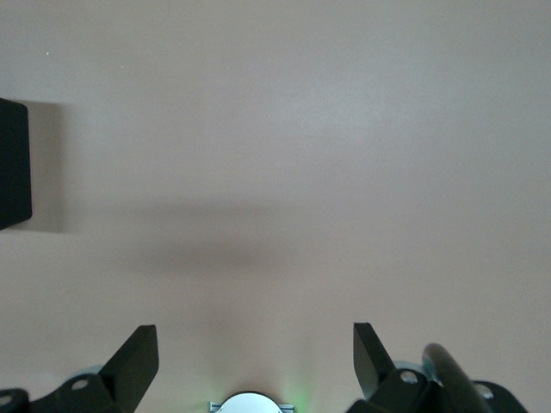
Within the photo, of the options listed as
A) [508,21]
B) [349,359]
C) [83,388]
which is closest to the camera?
[83,388]

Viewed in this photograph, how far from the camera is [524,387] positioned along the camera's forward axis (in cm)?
69.4

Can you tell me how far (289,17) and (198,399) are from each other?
31.01 inches

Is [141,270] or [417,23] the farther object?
[141,270]

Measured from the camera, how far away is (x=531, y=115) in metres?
0.599

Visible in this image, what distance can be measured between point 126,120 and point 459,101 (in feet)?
2.005

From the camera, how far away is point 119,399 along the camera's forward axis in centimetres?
11.5

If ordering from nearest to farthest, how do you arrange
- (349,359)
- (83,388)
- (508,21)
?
1. (83,388)
2. (508,21)
3. (349,359)

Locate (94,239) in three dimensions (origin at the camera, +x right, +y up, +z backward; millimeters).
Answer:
(-366, -63, -660)

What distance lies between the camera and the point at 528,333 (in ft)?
2.206

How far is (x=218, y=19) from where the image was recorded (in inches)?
22.99

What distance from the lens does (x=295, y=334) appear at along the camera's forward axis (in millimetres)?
685

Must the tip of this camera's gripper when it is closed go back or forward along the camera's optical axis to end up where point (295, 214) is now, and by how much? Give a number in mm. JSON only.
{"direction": "forward", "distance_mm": 478}

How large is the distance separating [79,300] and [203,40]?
571 mm

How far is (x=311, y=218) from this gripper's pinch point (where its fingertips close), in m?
0.486

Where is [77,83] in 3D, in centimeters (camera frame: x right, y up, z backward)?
(-36.8, 23.0, -60.8)

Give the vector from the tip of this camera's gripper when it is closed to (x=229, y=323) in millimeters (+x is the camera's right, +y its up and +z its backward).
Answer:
(-89, -178, -520)

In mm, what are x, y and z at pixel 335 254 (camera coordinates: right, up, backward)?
(113, -91, -653)

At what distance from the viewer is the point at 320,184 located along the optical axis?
630 millimetres

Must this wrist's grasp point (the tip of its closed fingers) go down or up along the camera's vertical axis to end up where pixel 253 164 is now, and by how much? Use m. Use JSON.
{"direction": "up", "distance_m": 0.141}

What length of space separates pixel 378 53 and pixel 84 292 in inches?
28.94

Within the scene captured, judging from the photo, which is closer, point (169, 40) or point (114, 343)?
point (169, 40)

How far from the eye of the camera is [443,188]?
0.626 meters

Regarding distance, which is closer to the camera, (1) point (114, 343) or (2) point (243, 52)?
(2) point (243, 52)

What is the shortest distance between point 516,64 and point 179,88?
603mm

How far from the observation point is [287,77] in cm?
59.8

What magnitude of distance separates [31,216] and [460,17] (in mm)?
880
